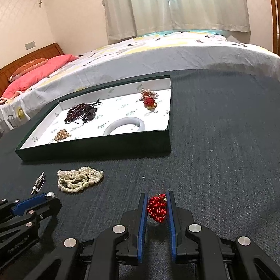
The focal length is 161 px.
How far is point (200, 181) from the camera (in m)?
0.17
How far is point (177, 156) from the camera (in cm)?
20.1
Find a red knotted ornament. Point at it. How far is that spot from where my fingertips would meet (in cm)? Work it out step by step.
Where the fingertips would meet: pixel (158, 202), depth ≈ 12.9 cm
Red knotted ornament: pixel (157, 210), depth ≈ 12.0 cm
Forward = object depth − fingertip depth = 12.0 − 12.9 = -0.9 cm
Right of the fingertips ≈ -0.1 cm
Down from the fingertips ≈ 0.4 cm
Total distance = √(forward² + right² + down²) = √((-0.9)² + (-0.1)² + 0.4²) = 1.0 cm
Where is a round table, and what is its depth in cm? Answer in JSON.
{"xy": [246, 145], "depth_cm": 19.3}
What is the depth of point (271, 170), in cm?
15.8
